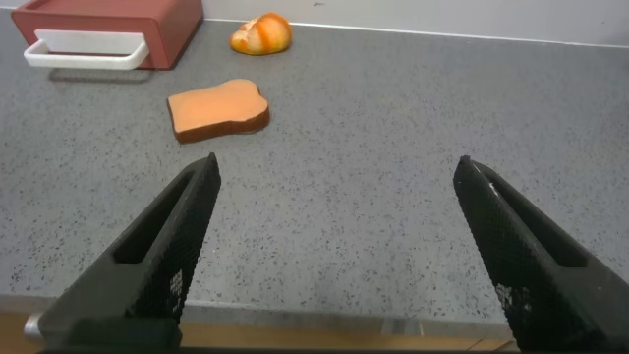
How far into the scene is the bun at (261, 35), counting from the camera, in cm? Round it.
Approximately 52 centimetres.
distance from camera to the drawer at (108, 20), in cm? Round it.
Approximately 43 centimetres.
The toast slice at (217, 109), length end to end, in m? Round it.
Approximately 0.12 metres.
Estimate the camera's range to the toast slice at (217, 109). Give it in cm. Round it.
Approximately 39 centimetres.
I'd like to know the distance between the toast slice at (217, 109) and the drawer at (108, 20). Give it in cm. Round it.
Approximately 22 centimetres.
